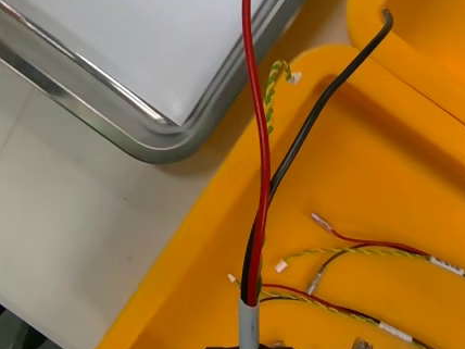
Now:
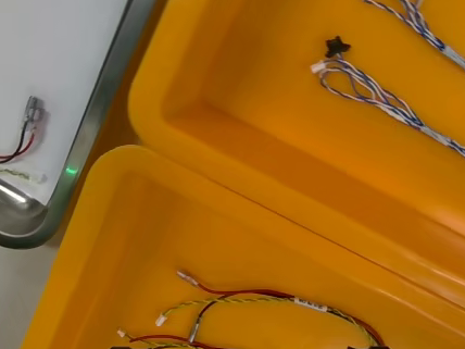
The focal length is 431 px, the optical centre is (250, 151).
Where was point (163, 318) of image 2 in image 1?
[284, 264]
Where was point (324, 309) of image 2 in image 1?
[461, 272]
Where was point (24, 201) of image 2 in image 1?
[158, 118]
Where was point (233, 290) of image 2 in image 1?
[366, 240]
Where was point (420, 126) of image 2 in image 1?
out of view
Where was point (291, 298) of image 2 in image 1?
[427, 256]
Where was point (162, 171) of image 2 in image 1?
[369, 75]
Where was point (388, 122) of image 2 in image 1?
out of view
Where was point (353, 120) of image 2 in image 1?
out of view
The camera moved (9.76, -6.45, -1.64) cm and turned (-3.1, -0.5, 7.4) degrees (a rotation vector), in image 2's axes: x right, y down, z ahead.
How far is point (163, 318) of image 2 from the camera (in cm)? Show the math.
Same point in image 1: (284, 264)
Lens distortion: small
Corrected for the turn = (284, 264) rotated by (3.1, 0.5, -7.4) degrees = (300, 234)
Shift in x = 300 - 163 = 137 px
Pixels from centre = 300 - 250 = 50 px
Depth = (focal length * move right - pixels from centre * move ahead) / shift = (431 * 9.76 - 50 * (-1.64)) / 137 = (4206.56 - (-82)) / 137 = 4288.56 / 137 = 31.3 cm
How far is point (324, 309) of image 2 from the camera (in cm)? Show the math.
Same point in image 1: (461, 272)
Lens distortion: small
Corrected for the turn = (461, 272) rotated by (3.1, 0.5, -7.4) degrees = (475, 220)
Shift in x = 475 - 324 = 151 px
Pixels from centre = 475 - 250 = 225 px
Depth = (focal length * move right - pixels from centre * move ahead) / shift = (431 * 9.76 - 225 * (-1.64)) / 151 = (4206.56 - (-369)) / 151 = 4575.56 / 151 = 30.3 cm
